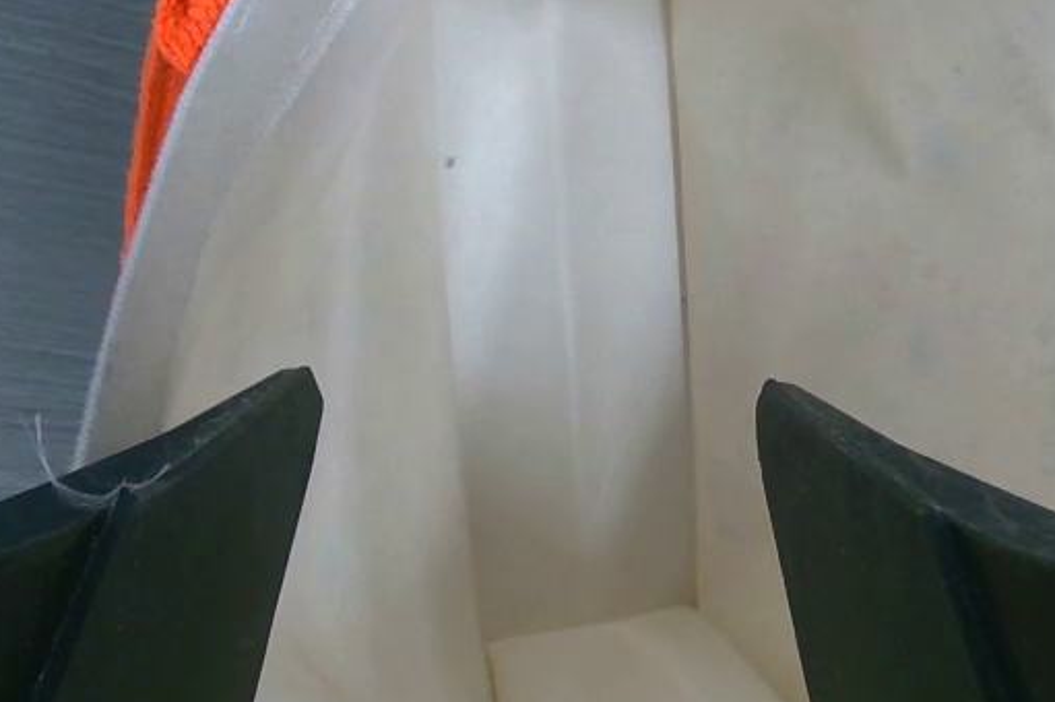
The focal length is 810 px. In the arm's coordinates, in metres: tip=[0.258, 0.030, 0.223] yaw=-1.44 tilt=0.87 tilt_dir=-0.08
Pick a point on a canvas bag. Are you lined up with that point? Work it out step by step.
Canvas bag: at (544, 155)
Where the gripper would land if lowered straight down: (425, 315)
Gap right in the picture ≈ 0.053 m
Gap up in the picture ≈ 0.071 m
Picture right, in the arm's axes = (cos(yaw), sin(yaw)) = (cos(-1.44), sin(-1.44)) = (0.130, -0.991)
Picture up, in the arm's axes = (-sin(yaw), cos(yaw)) = (0.991, 0.130)
Move = gap right × picture right + gap up × picture up = 0.053 × (0.130, -0.991) + 0.071 × (0.991, 0.130) = (0.077, -0.043) m
Goal = tip + move = (0.258, 0.030) + (0.077, -0.043) = (0.335, -0.013) m
Length of the move = √(0.077² + (-0.043)²) = 0.088 m
Lined up (within 0.02 m)? 0.088 ≥ 0.02, so no
